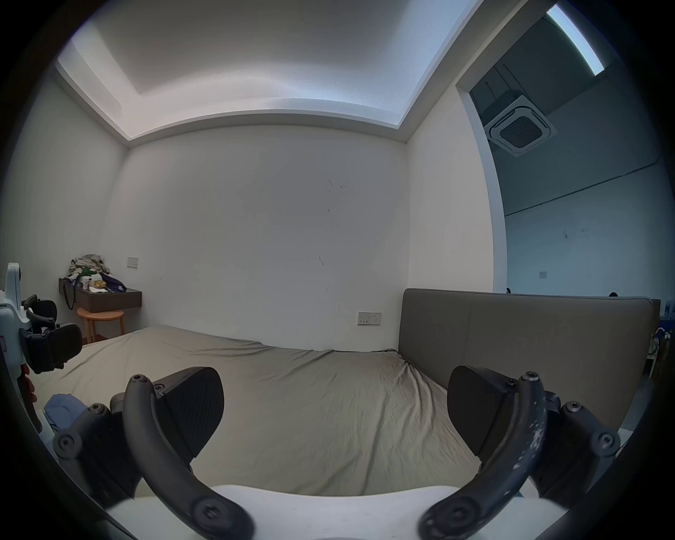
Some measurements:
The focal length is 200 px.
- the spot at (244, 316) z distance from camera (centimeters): 134
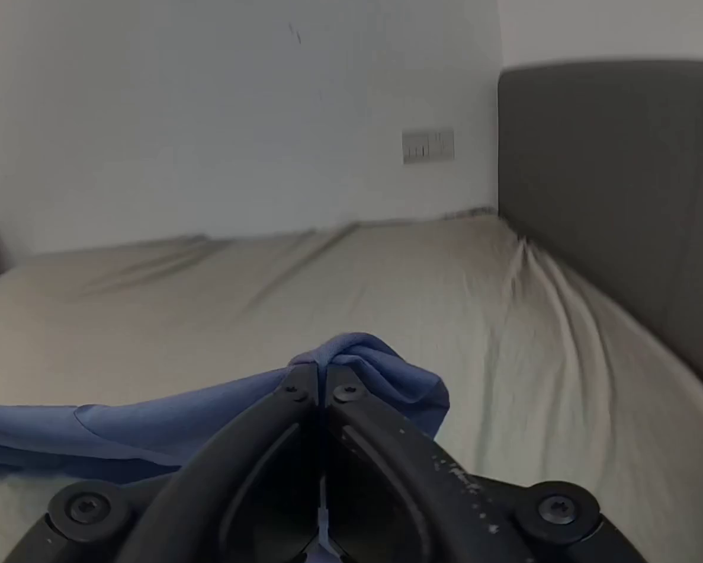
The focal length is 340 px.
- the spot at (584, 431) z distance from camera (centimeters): 38
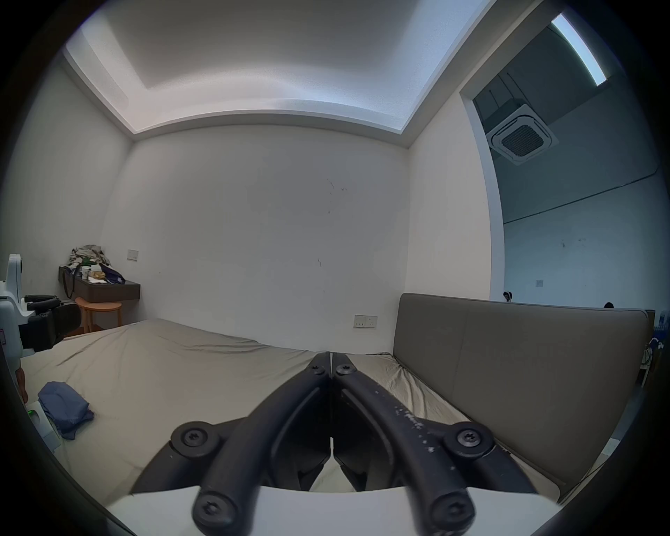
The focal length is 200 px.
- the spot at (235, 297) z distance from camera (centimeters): 134
